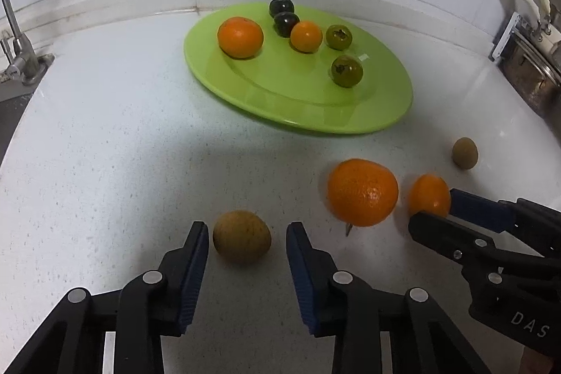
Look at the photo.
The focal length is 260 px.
Hey, how wide's the olive-green round fruit at column 241, row 237, in meters? Reply in plain English.
=> I'd estimate 0.03 m.
Looking at this photo, what's the depth of the olive-green round fruit at column 241, row 237, in meters? Reply in plain English.
=> Close to 0.11 m.
